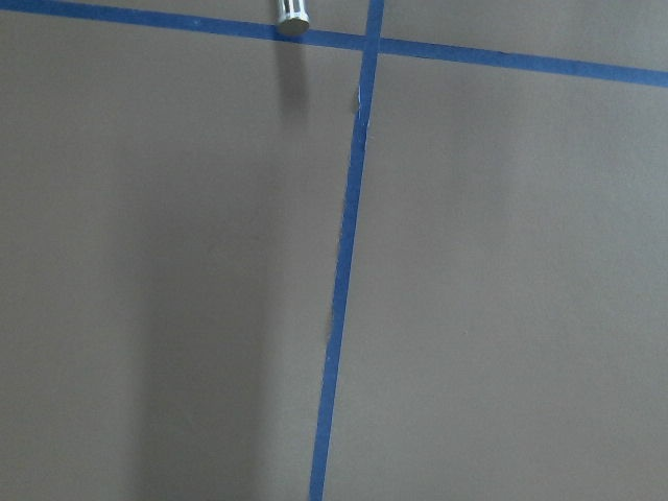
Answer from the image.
camera depth of the table near (501, 313): 13 in
the spot at (404, 214) to the table near (501, 313) straight line: 4 in
the spot at (275, 212) ↔ the spot at (408, 477) distance: 8 in
